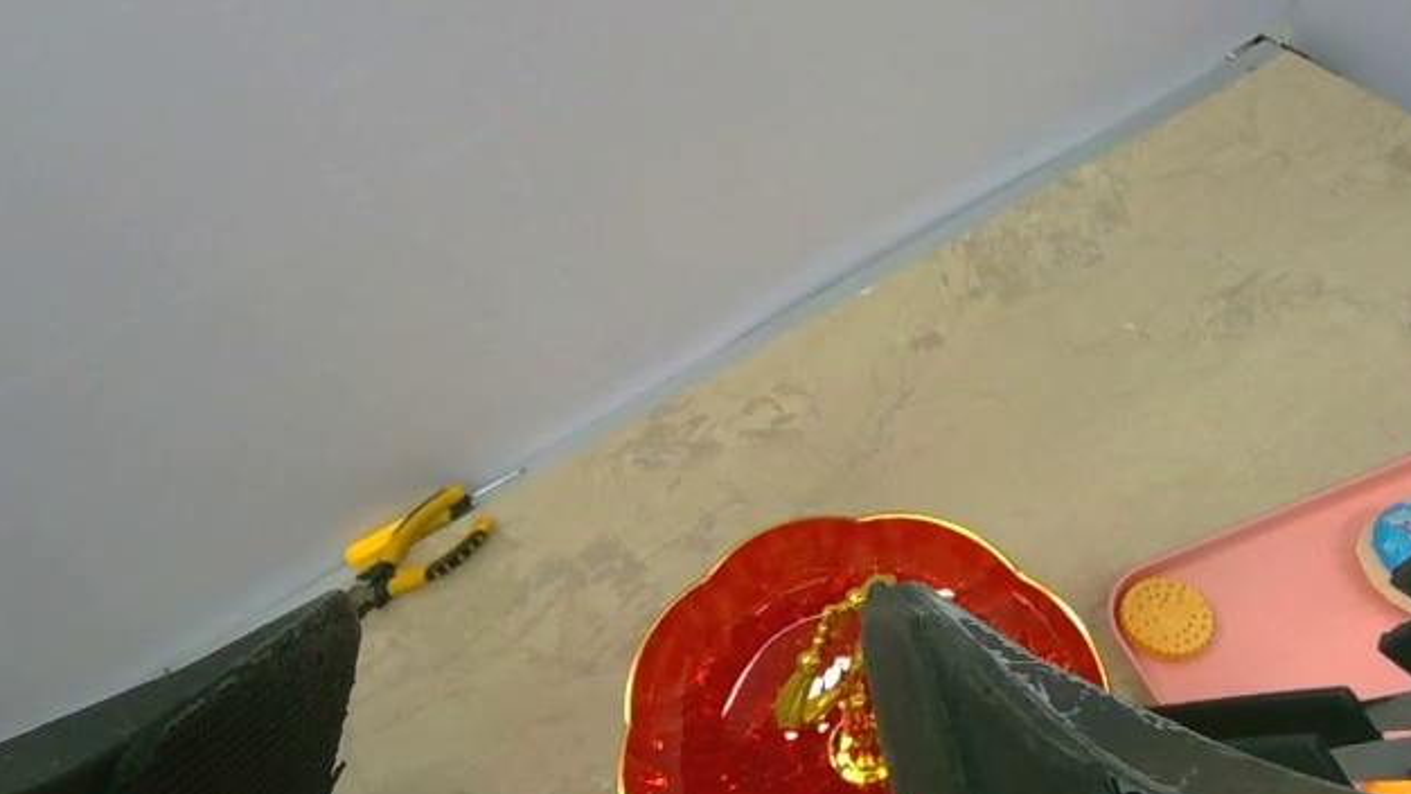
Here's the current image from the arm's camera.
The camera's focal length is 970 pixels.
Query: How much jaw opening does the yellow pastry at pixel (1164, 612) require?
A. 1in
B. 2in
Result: B. 2in
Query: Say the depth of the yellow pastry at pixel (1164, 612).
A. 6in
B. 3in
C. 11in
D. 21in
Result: D. 21in
